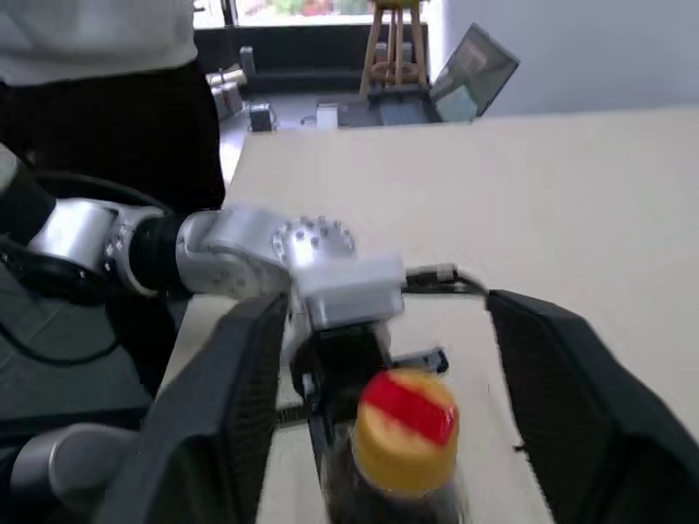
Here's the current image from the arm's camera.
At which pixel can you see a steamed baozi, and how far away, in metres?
no steamed baozi in this image
